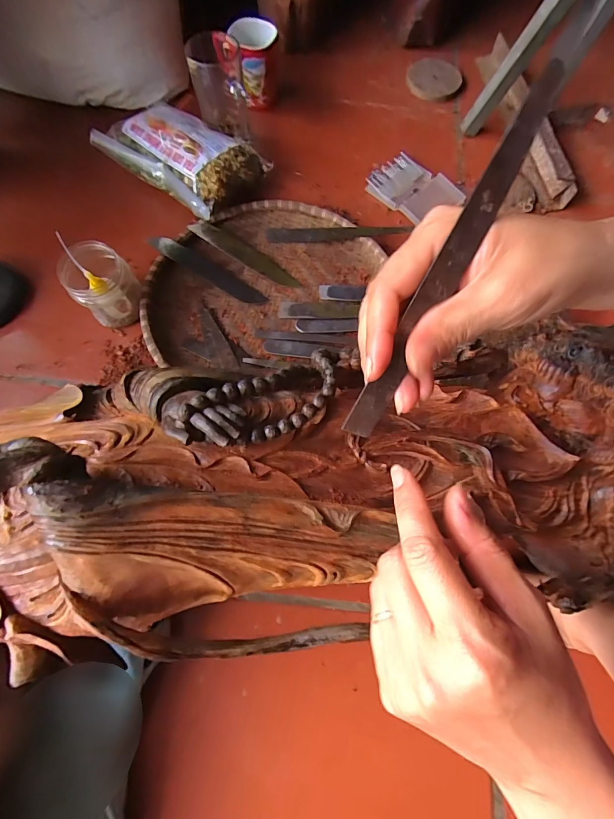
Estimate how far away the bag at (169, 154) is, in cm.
56.2
